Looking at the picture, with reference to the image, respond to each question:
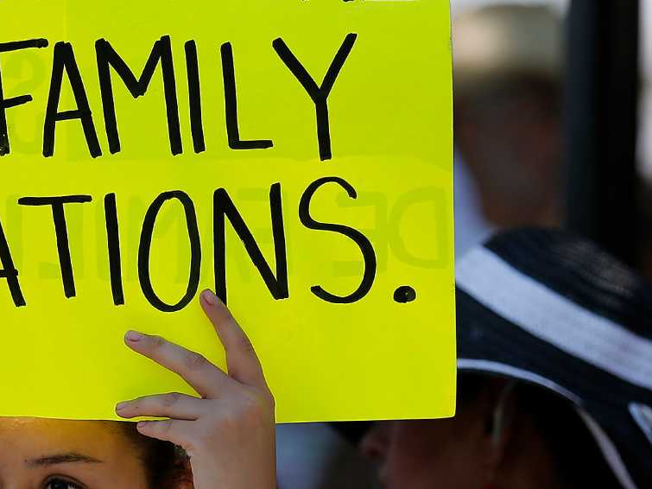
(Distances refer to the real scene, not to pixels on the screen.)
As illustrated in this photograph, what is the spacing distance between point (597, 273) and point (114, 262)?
1654mm

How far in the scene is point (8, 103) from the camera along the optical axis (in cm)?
385

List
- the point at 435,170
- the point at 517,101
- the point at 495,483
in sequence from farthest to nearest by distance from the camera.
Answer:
1. the point at 517,101
2. the point at 495,483
3. the point at 435,170

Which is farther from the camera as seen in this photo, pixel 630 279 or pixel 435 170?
pixel 630 279

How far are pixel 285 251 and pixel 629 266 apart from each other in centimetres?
259

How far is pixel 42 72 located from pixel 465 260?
176 cm

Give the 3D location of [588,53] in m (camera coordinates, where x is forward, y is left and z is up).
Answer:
(6.40, -0.44, 0.32)

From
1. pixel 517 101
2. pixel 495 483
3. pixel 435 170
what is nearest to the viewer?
pixel 435 170

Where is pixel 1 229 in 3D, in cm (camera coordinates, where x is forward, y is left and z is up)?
(385, 33, 2)

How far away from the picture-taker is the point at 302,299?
3.77 metres

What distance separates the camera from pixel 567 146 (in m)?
6.57

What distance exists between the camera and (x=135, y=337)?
12.1ft

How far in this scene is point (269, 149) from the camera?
3763mm

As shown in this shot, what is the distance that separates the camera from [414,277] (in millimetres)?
3755

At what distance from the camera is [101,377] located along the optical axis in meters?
3.80

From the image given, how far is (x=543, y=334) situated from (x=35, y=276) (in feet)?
4.77

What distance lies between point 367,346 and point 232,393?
0.60 feet

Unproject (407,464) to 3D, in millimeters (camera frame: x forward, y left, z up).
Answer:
(5163, -111, -300)

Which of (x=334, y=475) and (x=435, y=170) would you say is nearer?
(x=435, y=170)

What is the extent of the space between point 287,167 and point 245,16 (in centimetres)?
16

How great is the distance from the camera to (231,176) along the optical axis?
377 centimetres

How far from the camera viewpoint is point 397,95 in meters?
3.73
